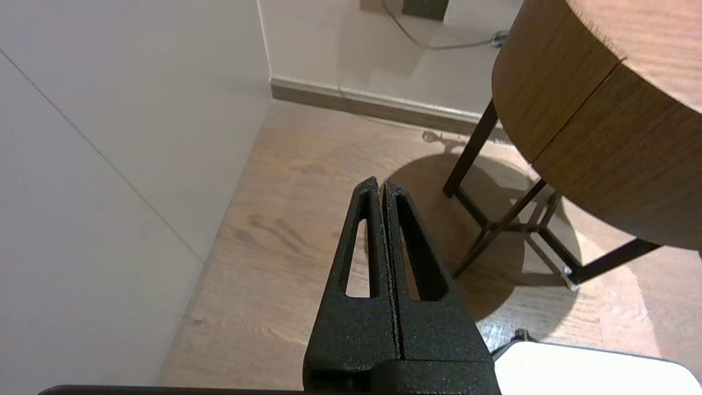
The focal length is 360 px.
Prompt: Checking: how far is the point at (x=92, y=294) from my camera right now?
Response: About 49.5cm from the camera.

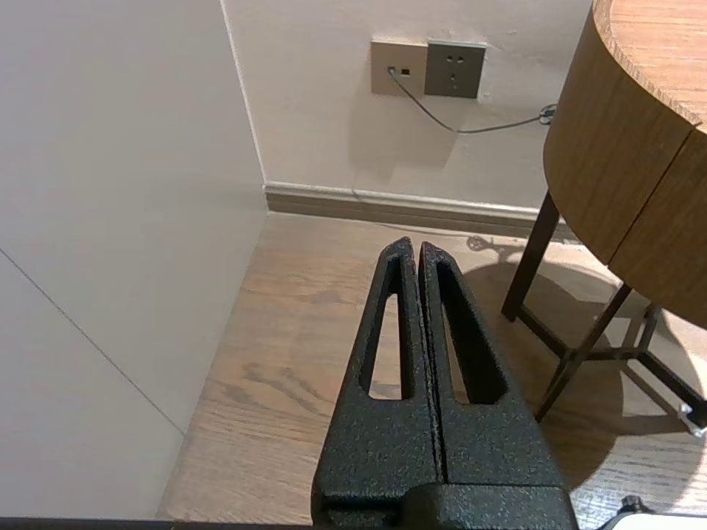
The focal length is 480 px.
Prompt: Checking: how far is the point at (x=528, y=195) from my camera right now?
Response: About 93.6cm from the camera.

